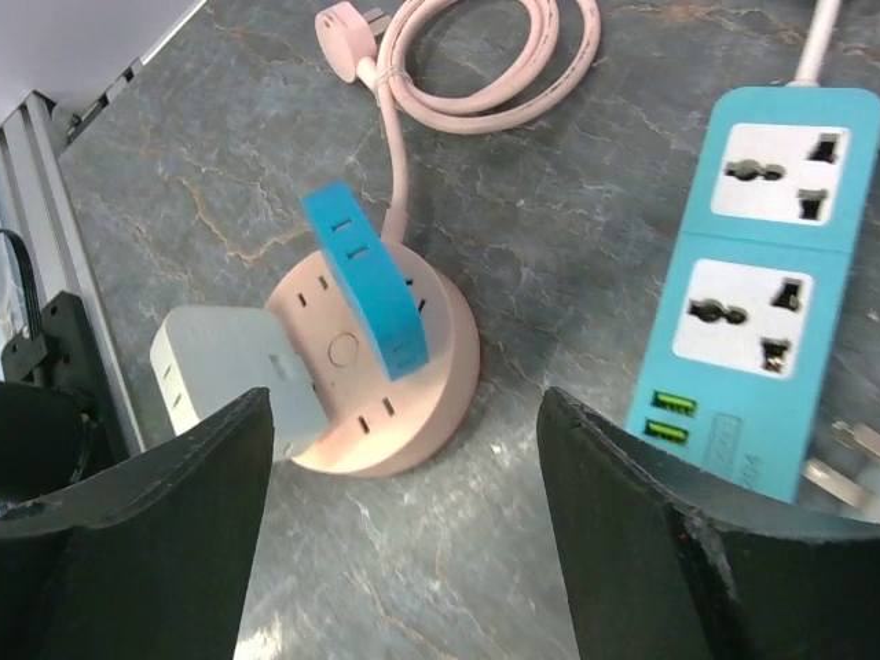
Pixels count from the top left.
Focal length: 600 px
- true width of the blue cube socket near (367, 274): 18mm.
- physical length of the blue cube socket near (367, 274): 70mm.
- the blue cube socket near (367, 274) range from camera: 185mm.
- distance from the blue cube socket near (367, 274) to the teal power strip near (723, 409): 116mm.
